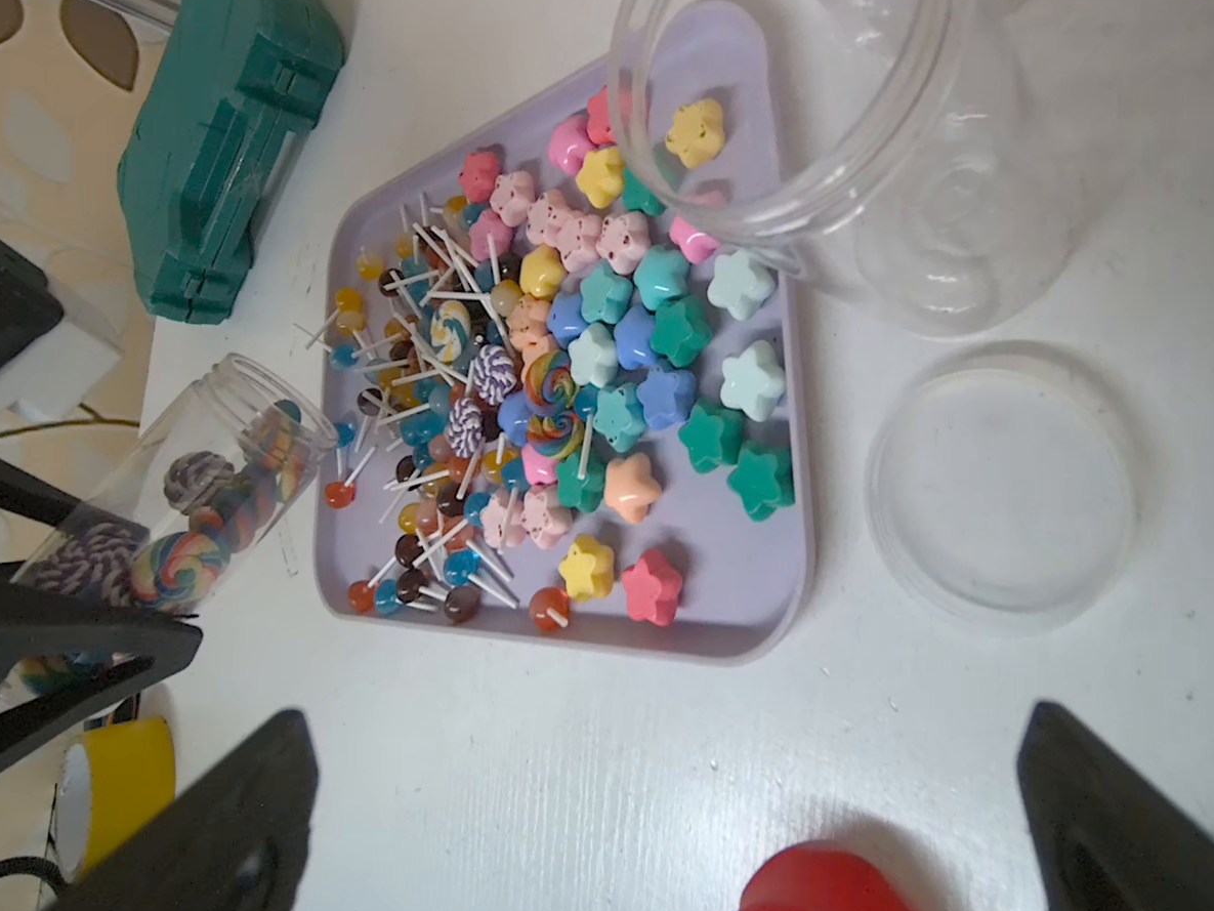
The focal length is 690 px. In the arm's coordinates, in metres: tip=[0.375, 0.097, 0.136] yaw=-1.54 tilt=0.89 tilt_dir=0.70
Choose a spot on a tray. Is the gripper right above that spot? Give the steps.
Tray: at (758, 609)
Where the gripper would land: (930, 629)
Offset right in the image ≈ -0.055 m
Offset up in the image ≈ 0.001 m
Image right, in the arm's axes = (cos(yaw), sin(yaw)) = (cos(-1.54), sin(-1.54)) = (0.031, -1.000)
Image up, in the arm's axes = (-sin(yaw), cos(yaw)) = (1.000, 0.031)
Move = offset right * image right + offset up * image up = -0.055 * (0.031, -1.000) + 0.001 * (1.000, 0.031) = (-0.001, 0.055) m
Goal = tip + move = (0.375, 0.097) + (-0.001, 0.055) = (0.374, 0.152) m
Length of the move = sqrt((-0.001)^2 + 0.055^2) = 0.055 m
Lined up (within 0.02 m)? 0.055 >= 0.02, so no
